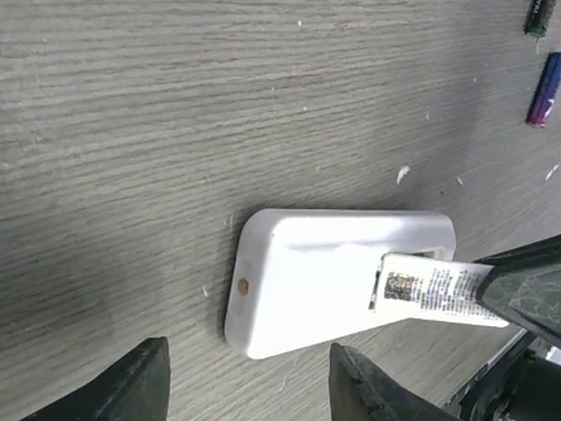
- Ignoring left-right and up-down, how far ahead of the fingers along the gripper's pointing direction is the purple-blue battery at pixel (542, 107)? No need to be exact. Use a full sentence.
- The remaining forward travel before the fingers are even with the purple-blue battery at pixel (542, 107) is 8 in.
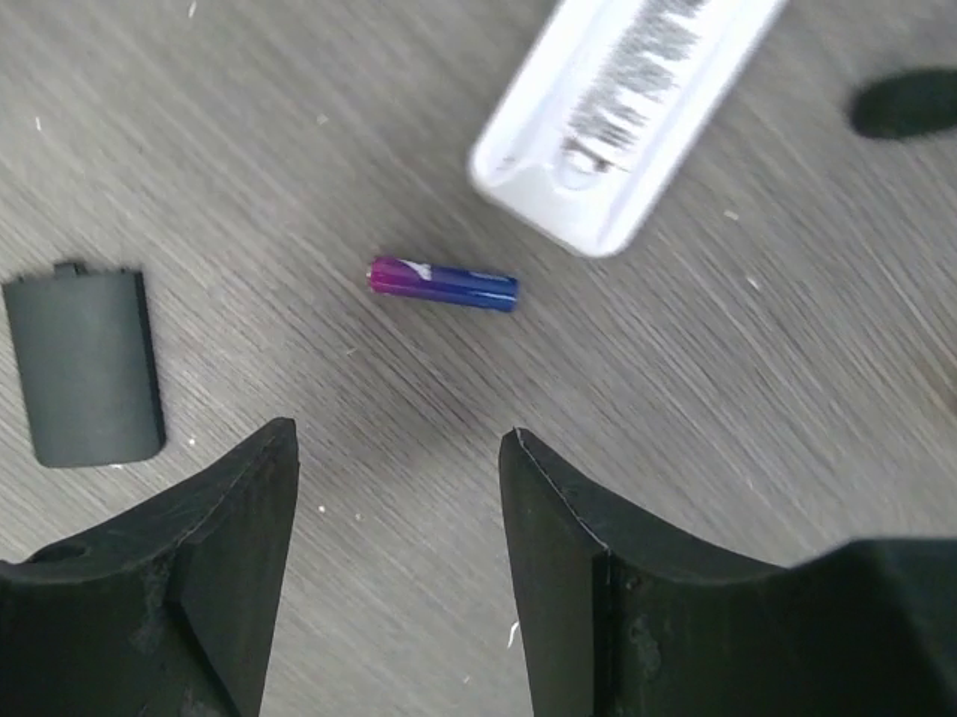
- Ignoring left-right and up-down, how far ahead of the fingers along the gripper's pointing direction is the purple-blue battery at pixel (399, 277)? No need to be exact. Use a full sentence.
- The remaining forward travel before the fingers are even with the purple-blue battery at pixel (399, 277) is 2 in.
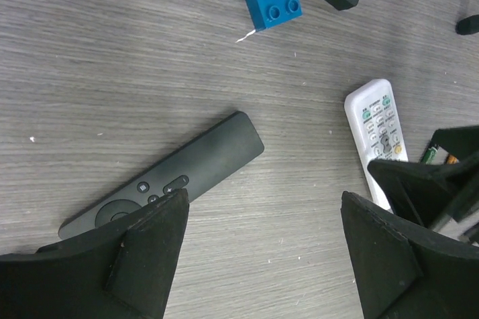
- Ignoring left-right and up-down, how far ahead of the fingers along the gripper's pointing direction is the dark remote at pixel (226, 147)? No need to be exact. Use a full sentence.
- The remaining forward travel before the fingers are even with the dark remote at pixel (226, 147) is 3 in.
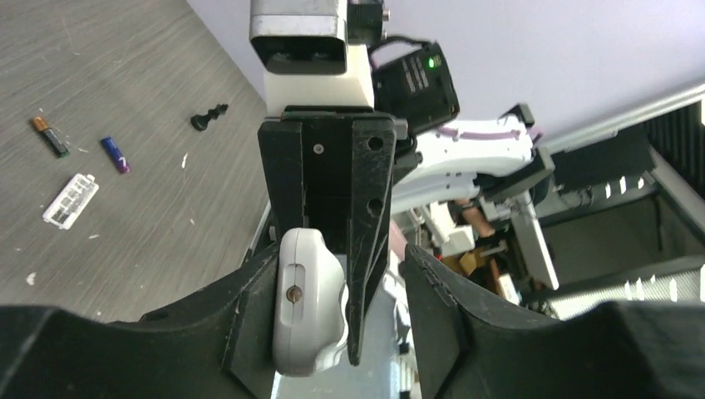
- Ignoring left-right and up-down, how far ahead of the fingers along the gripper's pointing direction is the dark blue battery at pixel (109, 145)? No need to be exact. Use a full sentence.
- The remaining forward travel before the fingers are even with the dark blue battery at pixel (109, 145) is 9 in.
